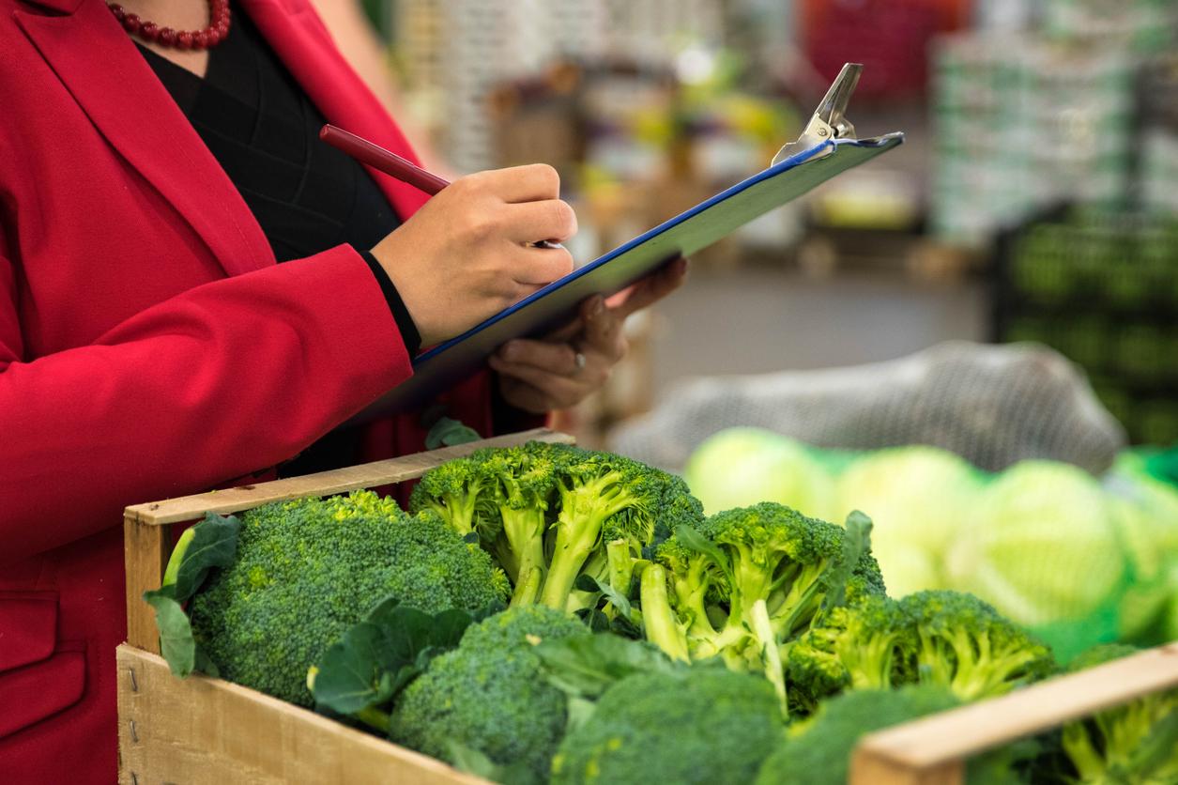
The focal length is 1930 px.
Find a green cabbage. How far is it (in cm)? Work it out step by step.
Pixel: (1040, 546)
Edges: (957, 536), (1125, 558)
Span in the image = √((1125 - 957)² + (558 - 536)²) = 169 px
Real span ≈ 14.6 cm
Distance from the camera = focal length × real span / span in the image = 1930 × 14.6 / 169 = 166.7 cm
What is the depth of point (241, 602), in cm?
87.6
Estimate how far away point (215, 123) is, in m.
1.051
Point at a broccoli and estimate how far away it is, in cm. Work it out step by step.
Pixel: (328, 583)
Edges: (192, 628), (475, 546)
Span in the image = √((475 - 192)² + (628 - 546)²) = 295 px
Real span ≈ 13.5 cm
Distance from the camera = focal length × real span / span in the image = 1930 × 13.5 / 295 = 88.3 cm
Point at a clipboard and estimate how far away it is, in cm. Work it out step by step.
Pixel: (654, 246)
Edges: (361, 416), (899, 133)
Span in the image = √((899 - 361)² + (416 - 133)²) = 608 px
Real span ≈ 30.2 cm
Distance from the camera = focal length × real span / span in the image = 1930 × 30.2 / 608 = 95.9 cm
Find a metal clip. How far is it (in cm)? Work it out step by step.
Pixel: (827, 115)
Edges: (775, 164), (863, 66)
Span in the image = √((863 - 775)² + (164 - 66)²) = 132 px
Real span ≈ 6.3 cm
Distance from the camera = focal length × real span / span in the image = 1930 × 6.3 / 132 = 92.1 cm
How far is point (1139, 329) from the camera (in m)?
2.710
